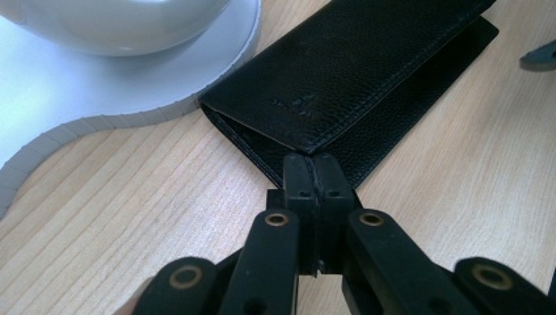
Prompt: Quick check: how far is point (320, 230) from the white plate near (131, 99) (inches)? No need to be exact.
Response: About 5 in apart.

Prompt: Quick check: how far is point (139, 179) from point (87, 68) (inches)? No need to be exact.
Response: About 3 in apart.

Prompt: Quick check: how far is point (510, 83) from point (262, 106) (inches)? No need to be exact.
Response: About 7 in apart.

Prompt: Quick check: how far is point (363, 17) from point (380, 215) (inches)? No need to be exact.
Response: About 6 in apart.

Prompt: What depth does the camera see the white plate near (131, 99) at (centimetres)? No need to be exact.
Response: That's 16 cm.

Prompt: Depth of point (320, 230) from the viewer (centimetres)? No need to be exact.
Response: Maybe 8 cm.

